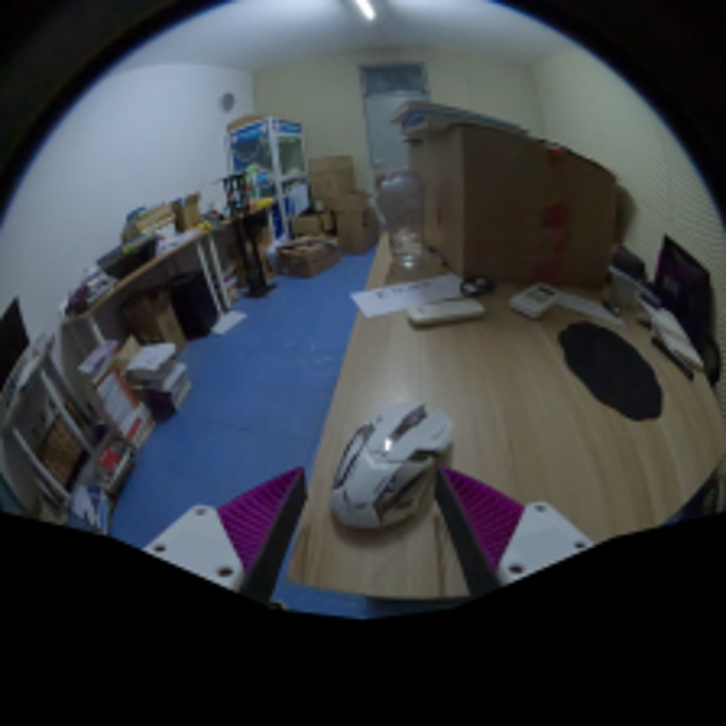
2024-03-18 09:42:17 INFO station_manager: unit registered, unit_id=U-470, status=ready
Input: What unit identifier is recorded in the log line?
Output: U-470
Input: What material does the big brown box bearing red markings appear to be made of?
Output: Cardboard
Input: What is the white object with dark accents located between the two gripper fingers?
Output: A computer mouse
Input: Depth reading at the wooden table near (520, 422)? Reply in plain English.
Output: Maybe 9.7 in.
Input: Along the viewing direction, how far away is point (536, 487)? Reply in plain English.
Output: 7.5 in, roughly.
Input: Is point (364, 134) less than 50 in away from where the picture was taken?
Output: No.
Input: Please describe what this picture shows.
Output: The picture shows a cluttered room with a blue floor, seen through a wide-angle lens, with a gripper positioned near several items on a desk.
